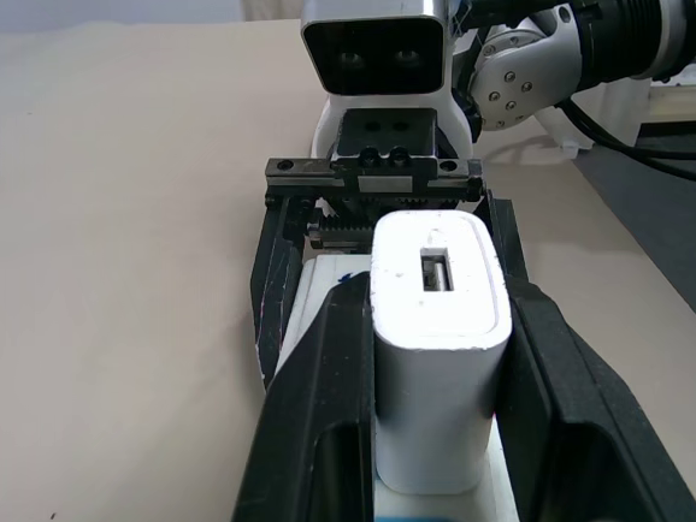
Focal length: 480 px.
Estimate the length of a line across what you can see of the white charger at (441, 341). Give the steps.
True span: about 5.7 cm
Endpoints: (437, 210), (447, 494)
Span in the image = sqrt((447 - 437)^2 + (494 - 210)^2) = 284 px
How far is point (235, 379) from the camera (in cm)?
17.2
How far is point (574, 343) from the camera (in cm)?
7.1
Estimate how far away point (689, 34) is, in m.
0.226
